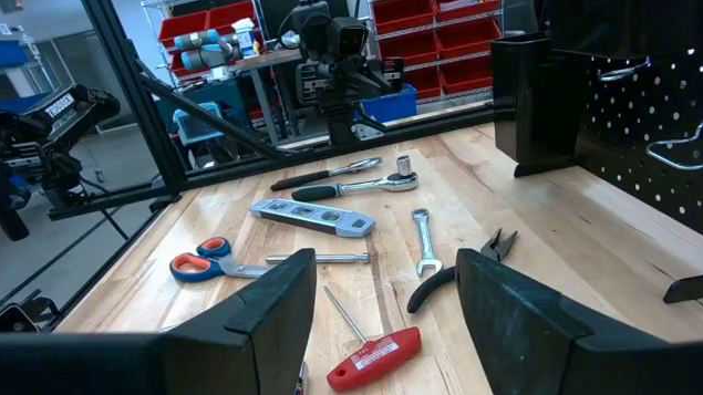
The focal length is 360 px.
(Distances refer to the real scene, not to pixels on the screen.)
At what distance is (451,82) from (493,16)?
711 millimetres

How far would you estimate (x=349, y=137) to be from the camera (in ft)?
2.40

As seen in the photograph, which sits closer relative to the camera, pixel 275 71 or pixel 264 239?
pixel 264 239

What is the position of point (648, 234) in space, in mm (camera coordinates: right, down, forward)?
(280, 34, 333)

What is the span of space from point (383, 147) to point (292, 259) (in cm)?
64.8

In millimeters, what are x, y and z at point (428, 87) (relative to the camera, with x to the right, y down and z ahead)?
(786, -1114, 3633)

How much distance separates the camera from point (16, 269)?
98.30 inches

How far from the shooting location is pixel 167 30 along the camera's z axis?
3.32 m

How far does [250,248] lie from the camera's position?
0.47 metres

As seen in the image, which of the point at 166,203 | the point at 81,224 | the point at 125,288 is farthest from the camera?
the point at 81,224

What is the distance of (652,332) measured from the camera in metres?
0.24

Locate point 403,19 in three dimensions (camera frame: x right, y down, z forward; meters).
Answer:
(0.501, -1.719, 3.442)

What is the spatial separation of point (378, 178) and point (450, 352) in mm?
361

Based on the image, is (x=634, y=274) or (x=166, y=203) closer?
(x=634, y=274)

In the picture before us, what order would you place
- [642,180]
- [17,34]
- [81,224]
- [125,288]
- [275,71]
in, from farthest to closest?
[17,34] → [81,224] → [275,71] → [125,288] → [642,180]

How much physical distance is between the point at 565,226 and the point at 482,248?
0.10 meters

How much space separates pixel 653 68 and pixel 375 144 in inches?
19.20

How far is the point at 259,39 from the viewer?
102.90 inches

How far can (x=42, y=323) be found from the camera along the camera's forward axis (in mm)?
406

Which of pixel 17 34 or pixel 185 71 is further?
pixel 17 34

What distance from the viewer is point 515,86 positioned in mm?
414

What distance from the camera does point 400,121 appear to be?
840mm

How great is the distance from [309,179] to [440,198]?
0.25 metres
